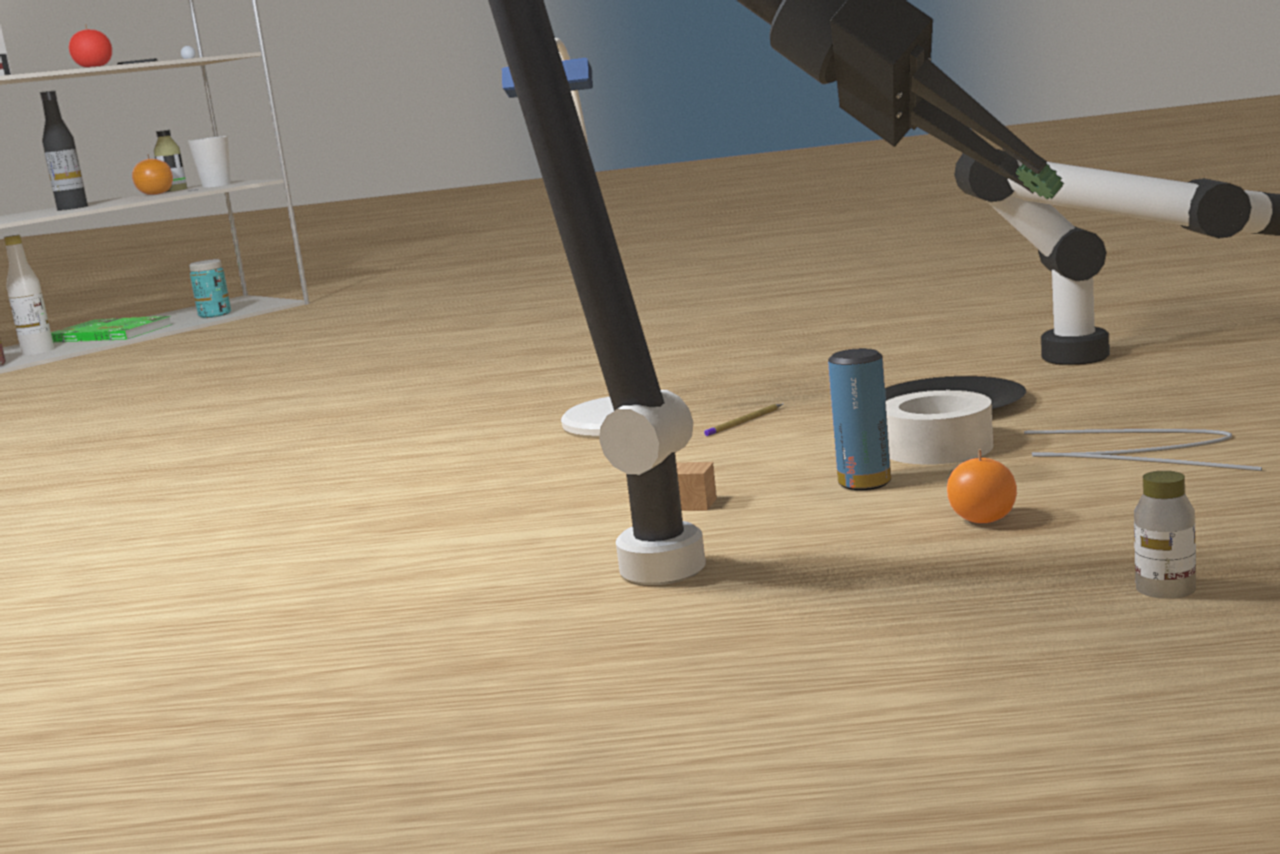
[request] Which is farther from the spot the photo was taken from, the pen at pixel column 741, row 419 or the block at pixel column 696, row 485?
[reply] The pen sits farther back.
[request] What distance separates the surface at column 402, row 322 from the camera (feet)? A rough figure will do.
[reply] Approximately 9 feet.
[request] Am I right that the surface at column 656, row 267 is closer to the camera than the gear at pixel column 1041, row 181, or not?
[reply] Nope.
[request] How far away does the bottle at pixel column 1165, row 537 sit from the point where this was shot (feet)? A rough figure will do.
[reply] Approximately 3 feet.
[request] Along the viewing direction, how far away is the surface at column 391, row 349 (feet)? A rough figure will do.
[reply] That's 8 feet.
